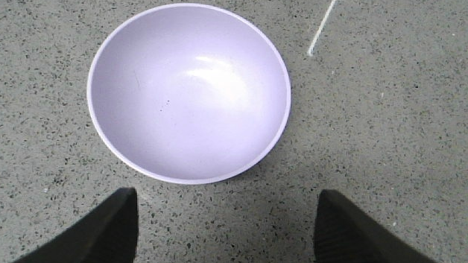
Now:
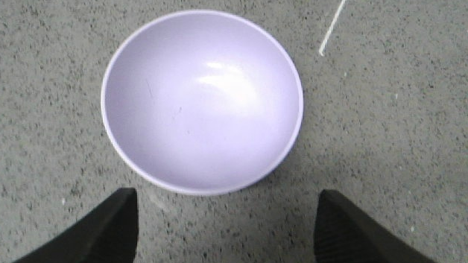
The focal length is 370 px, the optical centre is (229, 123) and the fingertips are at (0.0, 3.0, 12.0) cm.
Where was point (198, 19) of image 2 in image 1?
[188, 13]
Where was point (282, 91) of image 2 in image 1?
[270, 87]
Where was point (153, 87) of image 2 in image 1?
[141, 79]
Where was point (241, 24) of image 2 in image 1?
[232, 17]
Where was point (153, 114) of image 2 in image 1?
[141, 106]
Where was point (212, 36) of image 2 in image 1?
[201, 28]
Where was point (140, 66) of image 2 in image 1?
[128, 58]
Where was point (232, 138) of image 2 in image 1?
[219, 132]
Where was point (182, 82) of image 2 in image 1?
[171, 74]
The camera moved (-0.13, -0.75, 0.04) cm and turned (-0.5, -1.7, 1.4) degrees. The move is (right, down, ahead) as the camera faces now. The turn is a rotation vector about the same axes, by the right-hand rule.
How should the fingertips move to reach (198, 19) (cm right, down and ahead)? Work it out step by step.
Same point in image 1: (188, 13)
Lens distortion: small
With the camera's turn undone = (188, 13) rotated by (0.5, 1.7, -1.4) degrees = (196, 11)
Parallax in y = 11 - 19 = -8 px, too small to triangulate
Depth by eye ≈ 27.3 cm
Right of the camera = (x - centre x) * depth / focal length = (198 - 229) * 27.3 / 370 = -2.3 cm
Down from the camera = (y - centre y) * depth / focal length = (19 - 123) * 27.3 / 370 = -7.7 cm
From the fingertips = (right, down, depth) - fingertips = (-2.3, -7.7, 27.3) - (0.0, 3.0, 12.0) = (-2.3, -10.7, 15.3) cm
Is that point where the fingertips would close? no
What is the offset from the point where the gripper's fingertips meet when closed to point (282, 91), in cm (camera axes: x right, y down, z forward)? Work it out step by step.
Same point in image 1: (270, 87)
Lens distortion: small
With the camera's turn undone = (270, 87) rotated by (0.5, 1.7, -1.4) degrees = (280, 82)
Parallax in y = 82 - 91 = -9 px, too small to triangulate
Depth by eye ≈ 26.7 cm
Right of the camera = (x - centre x) * depth / focal length = (282 - 229) * 26.7 / 370 = 3.8 cm
Down from the camera = (y - centre y) * depth / focal length = (91 - 123) * 26.7 / 370 = -2.3 cm
From the fingertips = (right, down, depth) - fingertips = (3.8, -2.3, 26.7) - (0.0, 3.0, 12.0) = (3.8, -5.3, 14.7) cm
Is that point where the fingertips would close? no
